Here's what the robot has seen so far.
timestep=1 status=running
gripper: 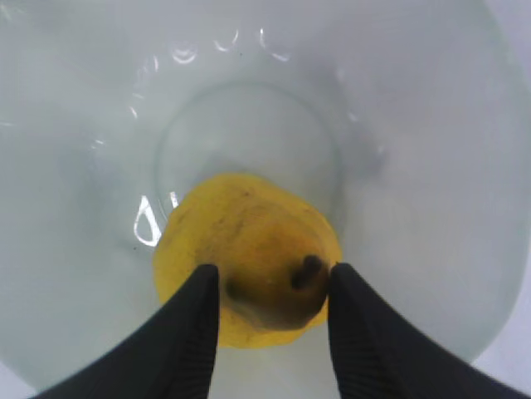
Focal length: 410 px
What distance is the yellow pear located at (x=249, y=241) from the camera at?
0.118m
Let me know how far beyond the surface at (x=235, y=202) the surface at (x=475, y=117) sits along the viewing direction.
0.027m
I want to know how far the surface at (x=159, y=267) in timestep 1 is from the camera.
0.145m
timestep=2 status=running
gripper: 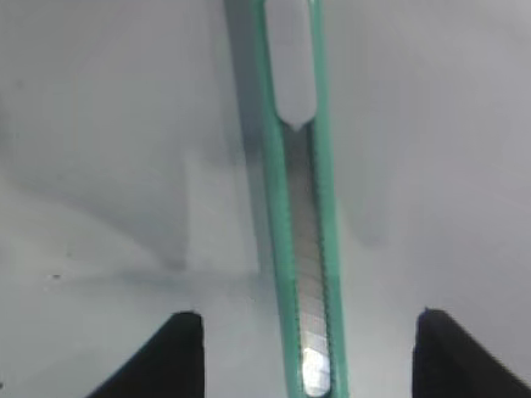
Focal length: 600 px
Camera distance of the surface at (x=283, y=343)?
0.150m
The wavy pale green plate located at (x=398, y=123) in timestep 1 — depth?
0.190m
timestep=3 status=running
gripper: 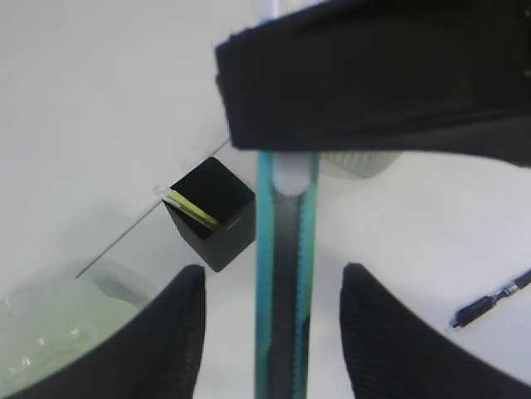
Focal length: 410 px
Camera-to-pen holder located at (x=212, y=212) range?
0.526m
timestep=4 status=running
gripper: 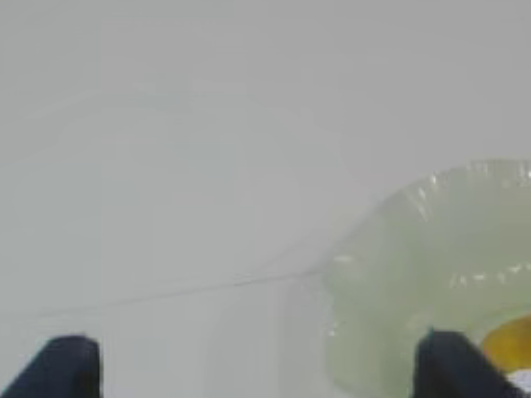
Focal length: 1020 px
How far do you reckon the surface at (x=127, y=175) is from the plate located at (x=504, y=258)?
0.274m
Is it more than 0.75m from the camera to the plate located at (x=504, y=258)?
no
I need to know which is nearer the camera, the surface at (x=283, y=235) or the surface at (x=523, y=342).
the surface at (x=523, y=342)
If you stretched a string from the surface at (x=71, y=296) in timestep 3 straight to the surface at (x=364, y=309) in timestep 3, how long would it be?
0.428m
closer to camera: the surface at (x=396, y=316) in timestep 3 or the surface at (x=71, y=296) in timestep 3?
the surface at (x=396, y=316) in timestep 3
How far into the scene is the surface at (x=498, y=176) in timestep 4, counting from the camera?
0.580m
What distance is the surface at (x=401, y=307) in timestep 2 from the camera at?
0.151m
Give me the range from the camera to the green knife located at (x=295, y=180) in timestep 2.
0.138m
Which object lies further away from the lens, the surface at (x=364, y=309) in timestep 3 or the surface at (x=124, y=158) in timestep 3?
the surface at (x=124, y=158) in timestep 3
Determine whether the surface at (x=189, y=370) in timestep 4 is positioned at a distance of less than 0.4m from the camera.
no
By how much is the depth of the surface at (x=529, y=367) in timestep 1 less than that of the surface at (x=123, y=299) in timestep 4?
0.417m
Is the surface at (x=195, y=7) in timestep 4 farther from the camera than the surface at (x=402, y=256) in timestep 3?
yes
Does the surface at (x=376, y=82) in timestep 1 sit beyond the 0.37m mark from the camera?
no
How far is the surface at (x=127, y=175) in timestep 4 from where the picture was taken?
0.718m
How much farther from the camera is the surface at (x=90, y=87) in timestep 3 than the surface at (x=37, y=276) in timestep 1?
0.505m
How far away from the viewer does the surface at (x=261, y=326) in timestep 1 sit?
0.116m
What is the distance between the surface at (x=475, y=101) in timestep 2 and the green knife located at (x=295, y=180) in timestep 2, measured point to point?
0.047m
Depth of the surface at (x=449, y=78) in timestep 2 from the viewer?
0.138m
